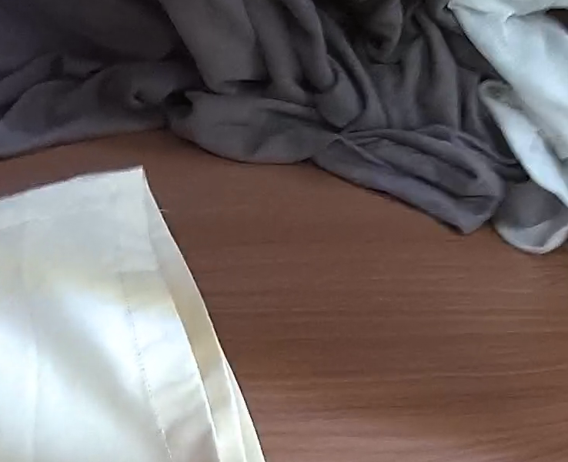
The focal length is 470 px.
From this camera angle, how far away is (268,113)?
33.2 cm

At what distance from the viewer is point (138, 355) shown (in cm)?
16.0

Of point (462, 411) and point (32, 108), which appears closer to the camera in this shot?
point (462, 411)

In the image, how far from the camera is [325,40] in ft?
0.989

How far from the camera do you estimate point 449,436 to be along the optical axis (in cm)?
17.4

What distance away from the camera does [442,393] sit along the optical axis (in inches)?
7.56

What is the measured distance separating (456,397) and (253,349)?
9.2 cm

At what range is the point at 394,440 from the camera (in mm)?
168

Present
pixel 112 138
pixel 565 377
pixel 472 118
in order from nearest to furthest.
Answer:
pixel 565 377, pixel 472 118, pixel 112 138

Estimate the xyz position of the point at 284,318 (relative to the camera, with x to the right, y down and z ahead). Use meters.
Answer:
(0.000, 0.039, 0.211)

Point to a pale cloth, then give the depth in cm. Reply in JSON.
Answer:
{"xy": [549, 147], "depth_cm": 28.3}

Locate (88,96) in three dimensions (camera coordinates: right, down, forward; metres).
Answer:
(-0.145, -0.113, 0.345)

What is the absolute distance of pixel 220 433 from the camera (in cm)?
13.9

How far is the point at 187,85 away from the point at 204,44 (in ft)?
0.161

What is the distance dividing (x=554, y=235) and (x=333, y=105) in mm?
168

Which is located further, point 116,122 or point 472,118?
point 116,122

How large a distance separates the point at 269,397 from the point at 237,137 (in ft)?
0.671

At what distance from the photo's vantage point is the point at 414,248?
0.278 metres
